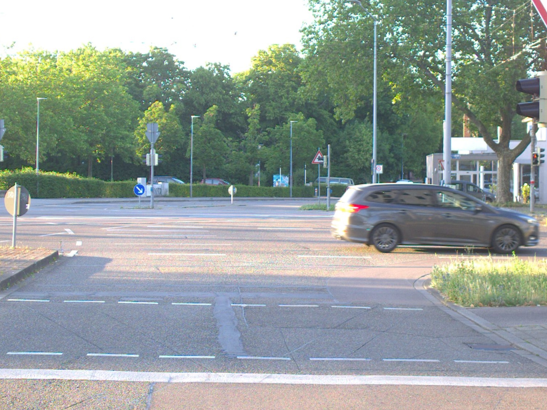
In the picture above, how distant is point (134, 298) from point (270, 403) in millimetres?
7487

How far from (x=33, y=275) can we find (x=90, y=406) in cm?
1036

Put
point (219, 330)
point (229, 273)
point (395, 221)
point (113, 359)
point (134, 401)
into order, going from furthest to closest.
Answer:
point (395, 221)
point (229, 273)
point (219, 330)
point (113, 359)
point (134, 401)

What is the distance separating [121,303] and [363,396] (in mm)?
6911

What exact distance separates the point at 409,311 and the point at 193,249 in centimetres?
1089

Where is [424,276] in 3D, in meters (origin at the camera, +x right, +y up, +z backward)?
(2.57, -1.21, -21.36)

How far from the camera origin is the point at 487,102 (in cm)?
6321

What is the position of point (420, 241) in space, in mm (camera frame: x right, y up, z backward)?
(3138, -768, -26738)

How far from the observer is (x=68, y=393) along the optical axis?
941cm

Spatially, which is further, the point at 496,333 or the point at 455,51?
the point at 455,51

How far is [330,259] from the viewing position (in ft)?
81.4

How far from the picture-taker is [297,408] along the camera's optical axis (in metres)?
8.90

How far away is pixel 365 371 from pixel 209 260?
13.0 meters

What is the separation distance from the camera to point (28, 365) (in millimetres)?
10647

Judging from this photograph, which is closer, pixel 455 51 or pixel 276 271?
pixel 276 271

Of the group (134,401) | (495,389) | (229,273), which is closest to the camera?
(134,401)

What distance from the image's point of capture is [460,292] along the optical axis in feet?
56.3

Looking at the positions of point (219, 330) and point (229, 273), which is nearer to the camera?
point (219, 330)

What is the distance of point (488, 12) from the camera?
67307 mm

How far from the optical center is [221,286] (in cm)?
1831

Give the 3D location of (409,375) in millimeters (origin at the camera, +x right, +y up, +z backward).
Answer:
(1159, -1450, -10670)

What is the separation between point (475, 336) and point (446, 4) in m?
54.5

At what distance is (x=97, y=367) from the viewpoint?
34.8ft
